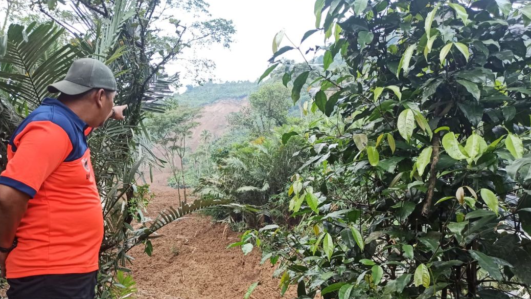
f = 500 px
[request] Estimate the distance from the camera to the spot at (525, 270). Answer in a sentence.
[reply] The depth of the spot at (525, 270) is 1.57 metres.
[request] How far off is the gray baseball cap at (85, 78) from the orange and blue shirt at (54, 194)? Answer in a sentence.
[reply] The distance from the orange and blue shirt at (54, 194) to the gray baseball cap at (85, 78) is 0.46 metres.
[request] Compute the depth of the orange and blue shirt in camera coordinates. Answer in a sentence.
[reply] Along the camera's viewing axis, the orange and blue shirt is 1.85 metres out.
